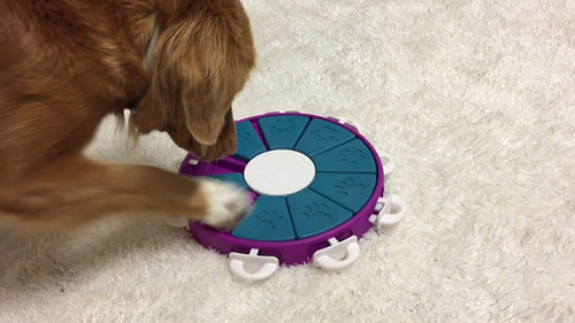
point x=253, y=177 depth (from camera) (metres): 1.189
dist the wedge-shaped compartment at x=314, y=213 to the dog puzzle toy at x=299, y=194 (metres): 0.042
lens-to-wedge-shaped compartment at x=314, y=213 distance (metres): 1.132
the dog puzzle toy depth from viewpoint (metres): 1.162
